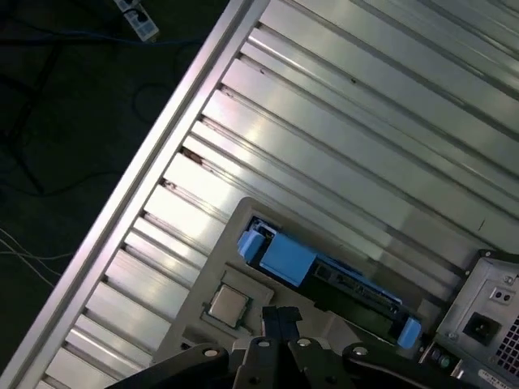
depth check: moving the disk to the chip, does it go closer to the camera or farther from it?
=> Farther.
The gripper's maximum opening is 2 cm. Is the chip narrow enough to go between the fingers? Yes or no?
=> No.
